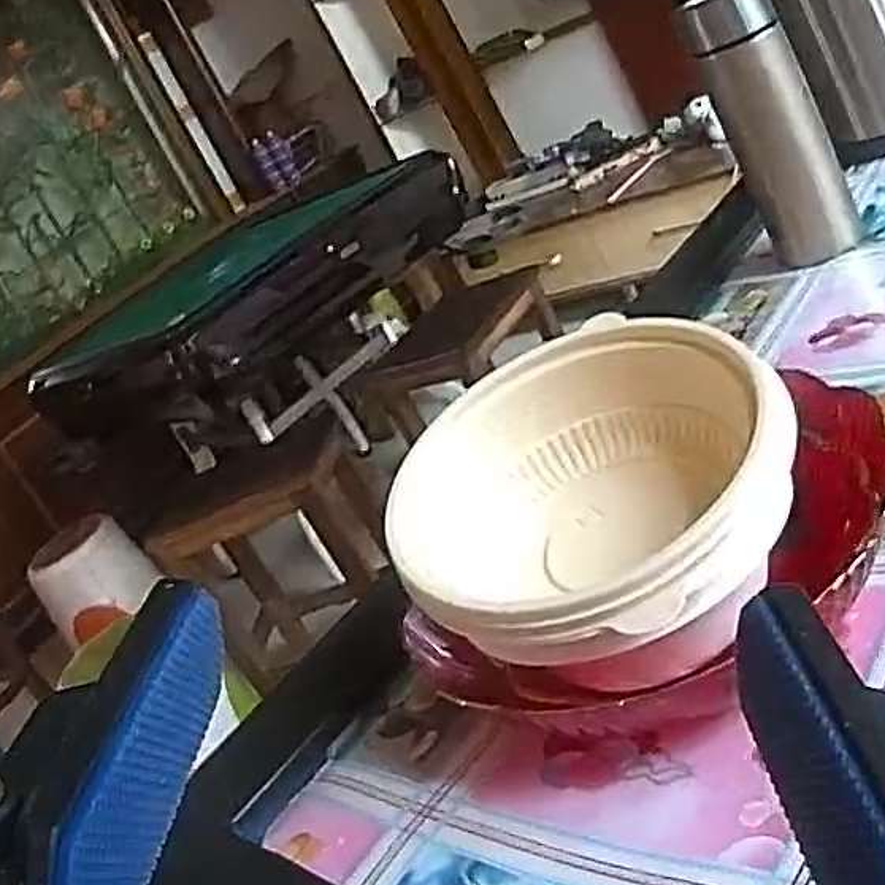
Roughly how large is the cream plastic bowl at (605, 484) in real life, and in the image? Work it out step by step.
Real size ≈ 13.8 cm
Opposite edges: (416, 599), (783, 384)
Size in pixels = sqrt((783 - 416)^2 + (599 - 384)^2) = 425 px
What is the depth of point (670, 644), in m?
0.289
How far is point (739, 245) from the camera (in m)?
0.702
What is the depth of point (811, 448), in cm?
38.6
